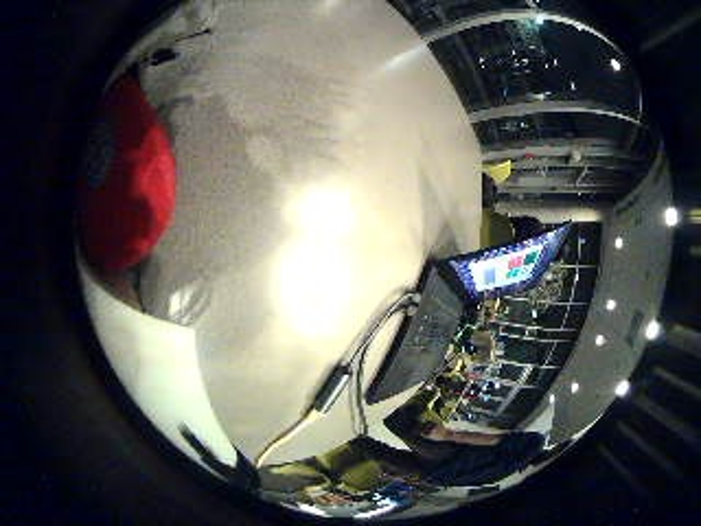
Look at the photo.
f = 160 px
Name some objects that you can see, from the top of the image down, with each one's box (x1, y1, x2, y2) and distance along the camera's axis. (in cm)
- yellow chair: [482, 160, 513, 184]; 150.7 cm
- yellow chair: [480, 210, 515, 248]; 65.8 cm
- black laptop: [366, 224, 572, 403]; 32.5 cm

